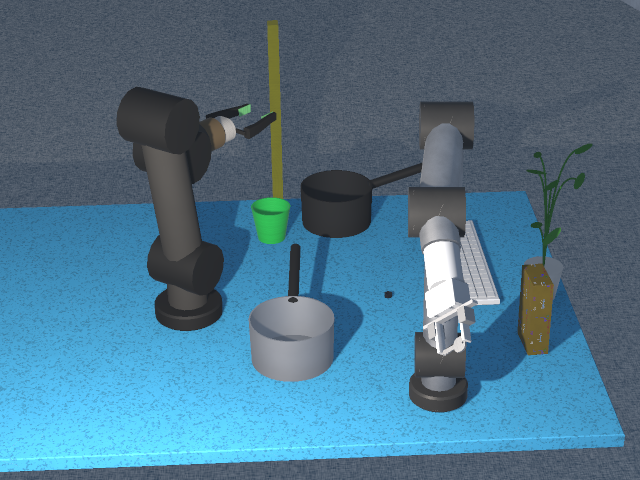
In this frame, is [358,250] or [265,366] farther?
[358,250]

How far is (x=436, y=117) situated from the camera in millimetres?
2315

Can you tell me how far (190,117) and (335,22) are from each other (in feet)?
13.956

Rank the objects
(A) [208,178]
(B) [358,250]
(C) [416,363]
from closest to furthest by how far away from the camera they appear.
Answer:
1. (C) [416,363]
2. (B) [358,250]
3. (A) [208,178]

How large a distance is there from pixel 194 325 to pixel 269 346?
0.814 ft

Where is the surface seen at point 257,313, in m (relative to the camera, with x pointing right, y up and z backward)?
(-0.126, -0.148, -2.683)

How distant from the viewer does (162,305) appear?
9.184ft

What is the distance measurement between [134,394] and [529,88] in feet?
12.209

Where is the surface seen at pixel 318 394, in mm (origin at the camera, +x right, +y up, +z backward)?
(-3, -299, -2574)

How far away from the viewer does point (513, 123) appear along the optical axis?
18.383 ft

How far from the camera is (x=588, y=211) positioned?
490.7 cm

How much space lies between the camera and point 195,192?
5.079 metres

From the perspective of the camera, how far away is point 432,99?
5.836 metres

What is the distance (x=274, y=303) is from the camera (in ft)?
8.882

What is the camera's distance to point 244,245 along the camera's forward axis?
10.144 feet

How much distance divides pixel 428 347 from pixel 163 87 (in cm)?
373.4

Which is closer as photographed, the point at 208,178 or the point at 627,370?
the point at 627,370
